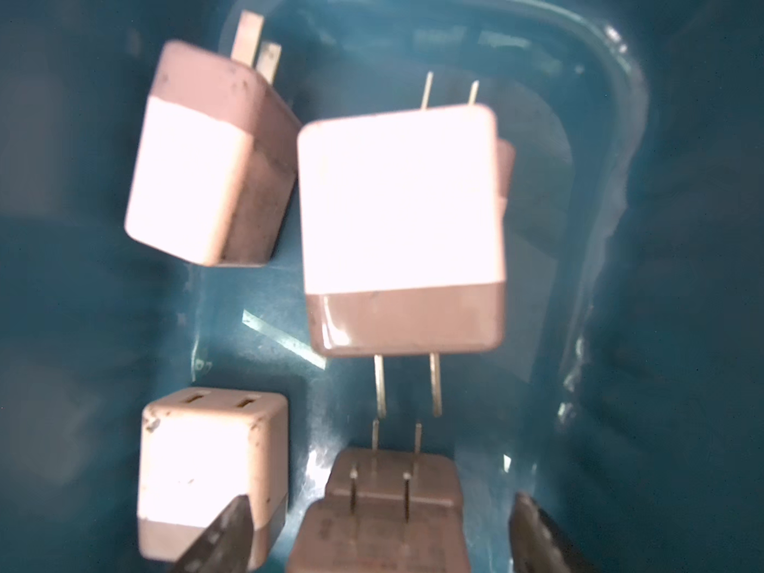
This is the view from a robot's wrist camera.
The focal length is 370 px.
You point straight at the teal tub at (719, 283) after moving 0.074 meters to the right and 0.058 meters up.
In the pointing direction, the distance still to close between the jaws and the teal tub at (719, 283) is 0.014 meters.
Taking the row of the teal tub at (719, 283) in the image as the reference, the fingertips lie below it.
